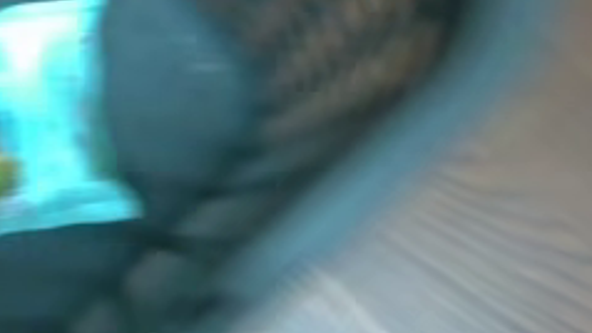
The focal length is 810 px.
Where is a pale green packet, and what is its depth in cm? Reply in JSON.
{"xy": [28, 43], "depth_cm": 43.6}
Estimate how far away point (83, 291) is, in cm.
44.3
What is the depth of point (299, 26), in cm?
37.9
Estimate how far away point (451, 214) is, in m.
0.501
